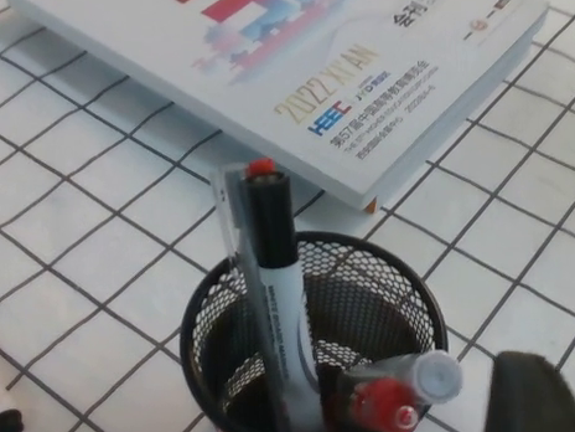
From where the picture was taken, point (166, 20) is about 480 millimeters away.
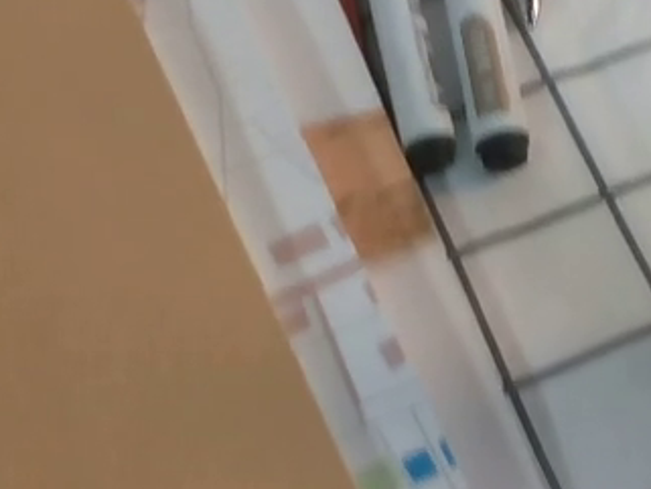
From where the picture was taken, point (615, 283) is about 332 millimeters away.
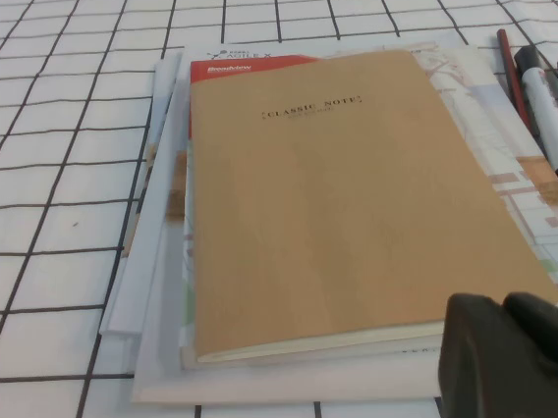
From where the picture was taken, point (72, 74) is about 463 millimeters away.
